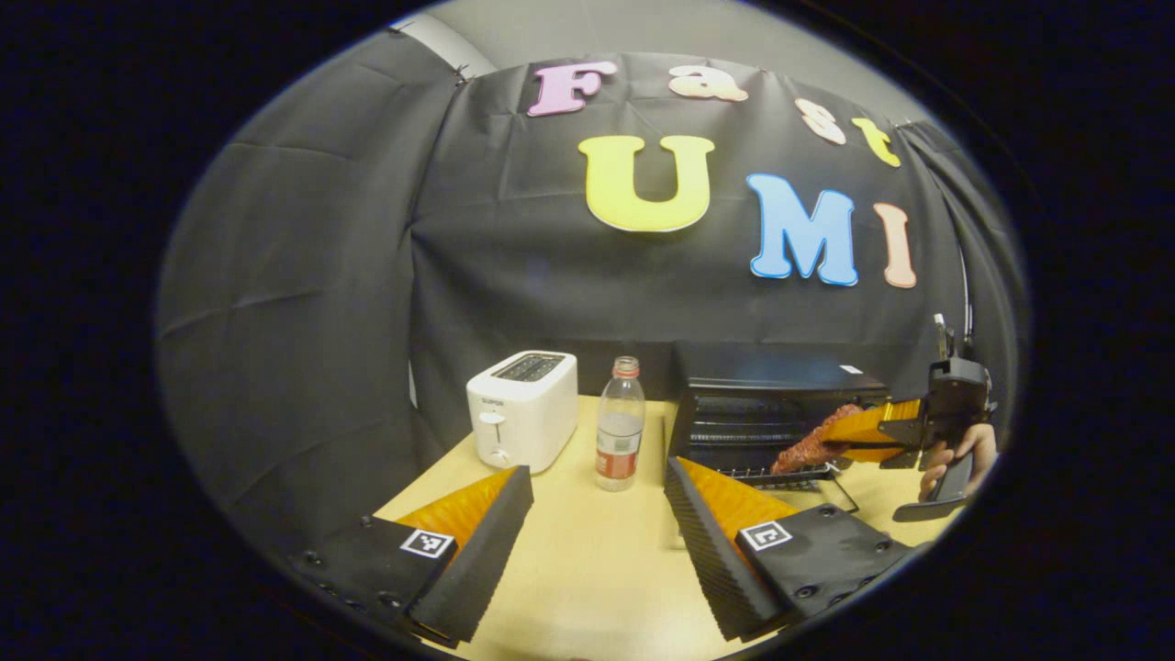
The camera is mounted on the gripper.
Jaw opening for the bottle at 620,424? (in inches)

2.5

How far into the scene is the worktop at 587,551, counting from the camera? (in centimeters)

27.0

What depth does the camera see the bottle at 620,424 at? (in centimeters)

36.8

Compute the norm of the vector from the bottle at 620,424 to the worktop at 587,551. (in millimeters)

201

